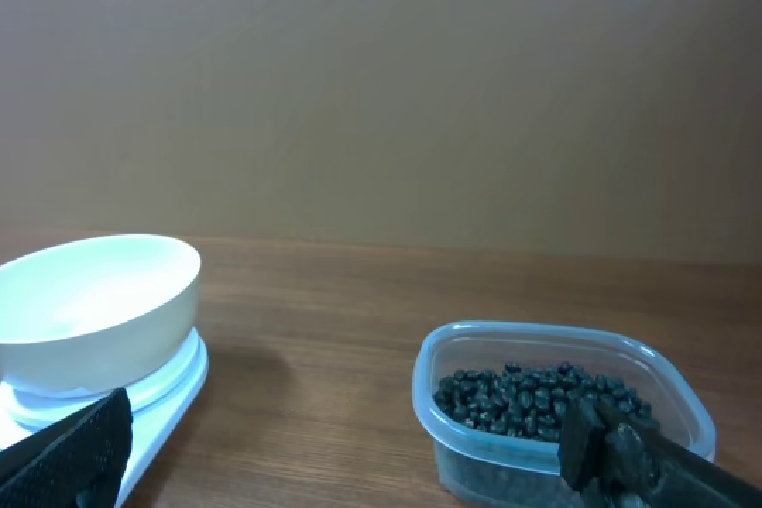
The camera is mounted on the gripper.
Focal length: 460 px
(1) How far left/right must the TCP travel to sit in line with the scale near column 11, row 414, in inches? Reply in plain English.
Solution: Roughly 10 inches to the left for the scale near column 11, row 414.
(2) how far forward must the claw go to be level with the scale near column 11, row 414
Report lengths in inches. Reply in plain English.
Solution: 7 inches or so.
